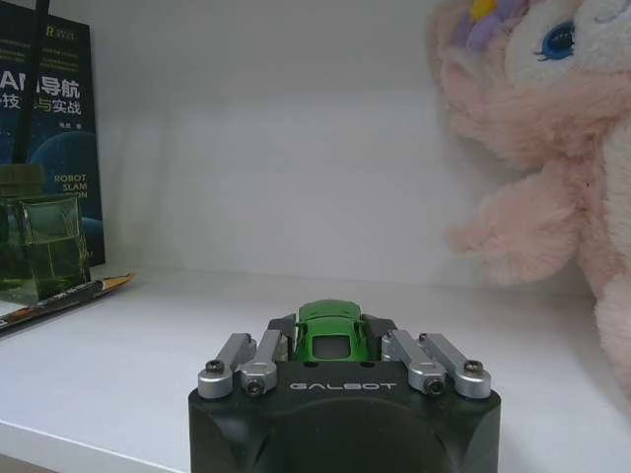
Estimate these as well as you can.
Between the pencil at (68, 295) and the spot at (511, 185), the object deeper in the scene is the pencil at (68, 295).
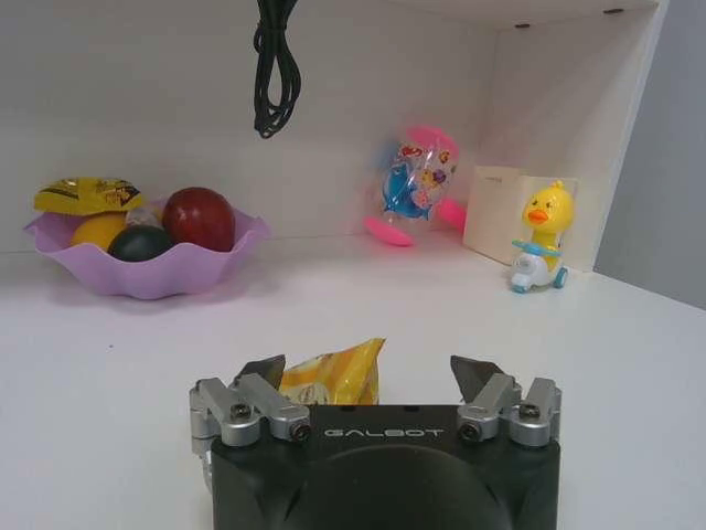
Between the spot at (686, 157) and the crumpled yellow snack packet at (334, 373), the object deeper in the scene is the spot at (686, 157).
